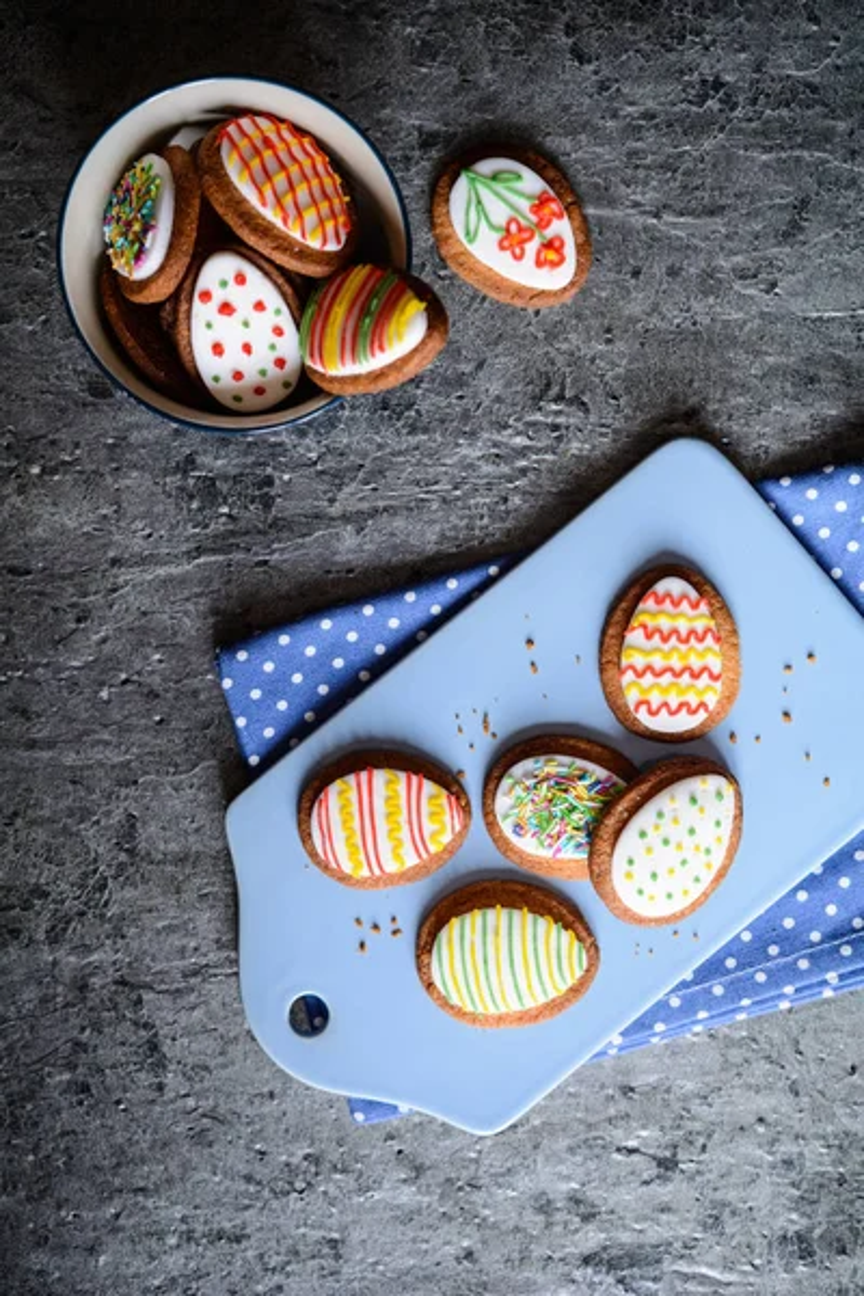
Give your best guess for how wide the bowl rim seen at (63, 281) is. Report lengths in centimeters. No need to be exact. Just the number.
13

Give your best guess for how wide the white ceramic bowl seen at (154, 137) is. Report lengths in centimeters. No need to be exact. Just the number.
14

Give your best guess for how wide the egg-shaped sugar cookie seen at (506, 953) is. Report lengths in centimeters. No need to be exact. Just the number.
6

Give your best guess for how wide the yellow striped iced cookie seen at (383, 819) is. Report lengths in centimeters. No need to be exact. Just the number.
5

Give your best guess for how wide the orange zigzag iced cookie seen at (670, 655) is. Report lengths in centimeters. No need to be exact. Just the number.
5

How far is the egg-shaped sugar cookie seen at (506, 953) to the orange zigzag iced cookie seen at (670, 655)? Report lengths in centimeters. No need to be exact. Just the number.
13

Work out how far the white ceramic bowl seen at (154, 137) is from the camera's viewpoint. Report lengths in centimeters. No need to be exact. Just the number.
75

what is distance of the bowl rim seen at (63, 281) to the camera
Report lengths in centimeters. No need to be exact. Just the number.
74

